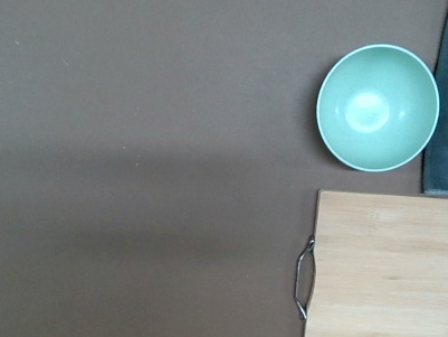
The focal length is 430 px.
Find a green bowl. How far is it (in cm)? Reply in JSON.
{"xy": [377, 105], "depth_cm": 50.4}
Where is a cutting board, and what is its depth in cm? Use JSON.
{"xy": [401, 293], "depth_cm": 56.3}
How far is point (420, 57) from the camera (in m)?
0.501
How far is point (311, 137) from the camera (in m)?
0.521
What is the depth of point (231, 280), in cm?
56.4
